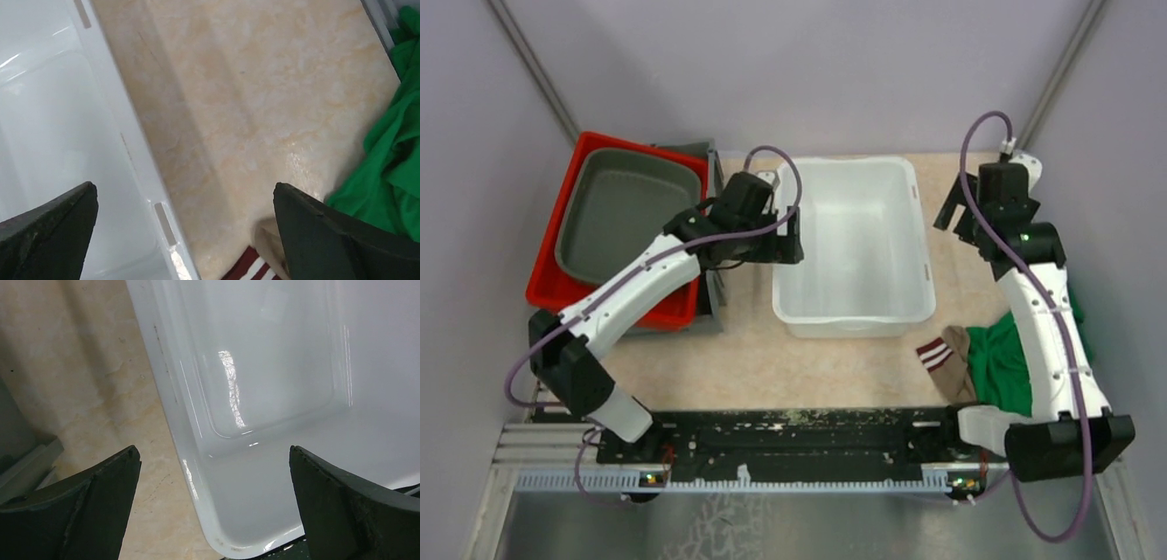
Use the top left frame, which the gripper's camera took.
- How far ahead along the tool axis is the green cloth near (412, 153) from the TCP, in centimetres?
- 12.9 centimetres
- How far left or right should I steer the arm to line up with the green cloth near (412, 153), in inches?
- Right: 9.4 inches
